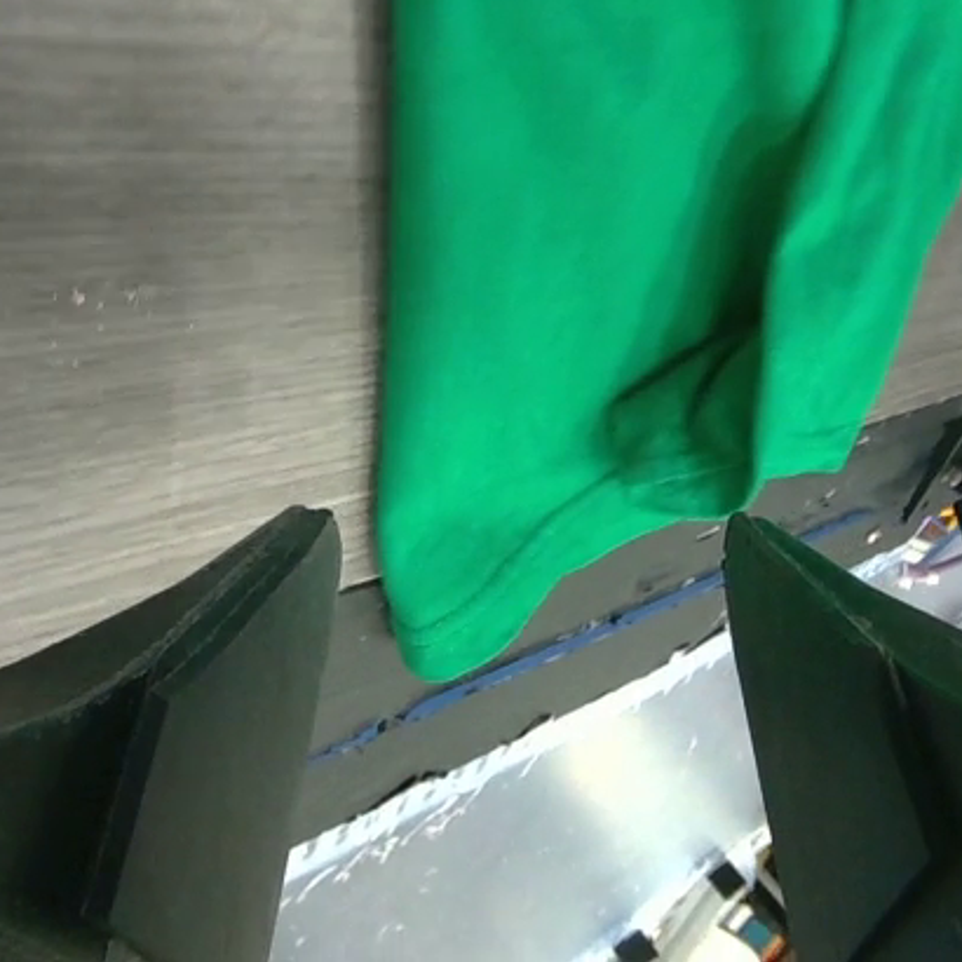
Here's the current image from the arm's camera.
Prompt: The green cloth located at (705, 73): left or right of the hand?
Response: right

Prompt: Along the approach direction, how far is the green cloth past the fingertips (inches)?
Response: 3.2

